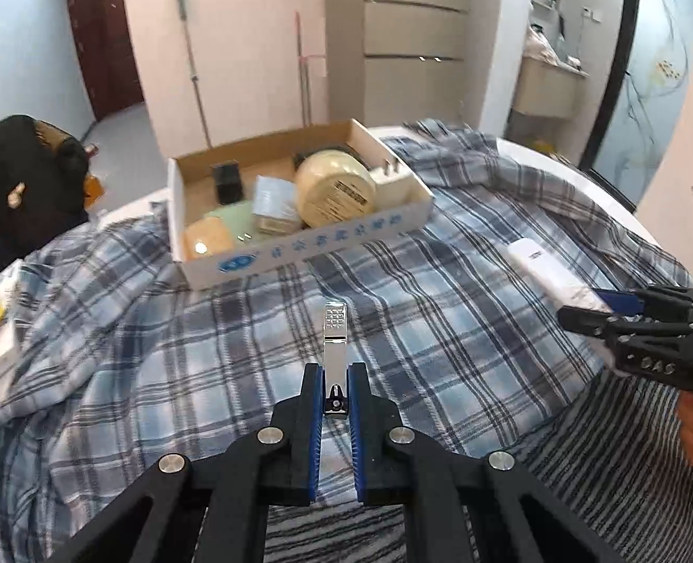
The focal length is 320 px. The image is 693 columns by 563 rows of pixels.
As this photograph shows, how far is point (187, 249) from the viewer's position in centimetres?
25.6

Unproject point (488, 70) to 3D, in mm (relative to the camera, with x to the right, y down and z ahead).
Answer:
(758, -1110, 1317)

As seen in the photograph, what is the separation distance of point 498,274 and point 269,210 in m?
0.22

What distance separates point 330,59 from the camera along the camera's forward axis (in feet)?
4.41

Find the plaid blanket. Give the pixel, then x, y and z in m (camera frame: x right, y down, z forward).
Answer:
(440,313), at (0.076, 0.025, 0.255)

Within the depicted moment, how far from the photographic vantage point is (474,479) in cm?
6.3

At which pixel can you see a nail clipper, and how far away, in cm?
[335,355], 12.2 cm

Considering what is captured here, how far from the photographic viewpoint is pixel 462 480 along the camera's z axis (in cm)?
6.3

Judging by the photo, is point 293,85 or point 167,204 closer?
point 167,204

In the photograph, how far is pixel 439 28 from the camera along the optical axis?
1011 millimetres

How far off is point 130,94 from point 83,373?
13.845 feet

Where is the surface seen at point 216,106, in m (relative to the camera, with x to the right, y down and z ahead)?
(-0.639, -0.877, 1.351)

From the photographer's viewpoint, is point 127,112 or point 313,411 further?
point 127,112

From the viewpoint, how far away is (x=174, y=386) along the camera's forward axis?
0.671 ft

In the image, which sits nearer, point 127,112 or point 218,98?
point 218,98

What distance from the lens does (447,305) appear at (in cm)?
26.1

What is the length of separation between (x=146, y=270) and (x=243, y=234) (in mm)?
103

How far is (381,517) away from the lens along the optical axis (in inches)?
5.79

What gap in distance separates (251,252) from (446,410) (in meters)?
0.19

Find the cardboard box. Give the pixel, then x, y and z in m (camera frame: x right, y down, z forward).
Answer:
(303,249), at (-0.036, -0.027, 0.273)
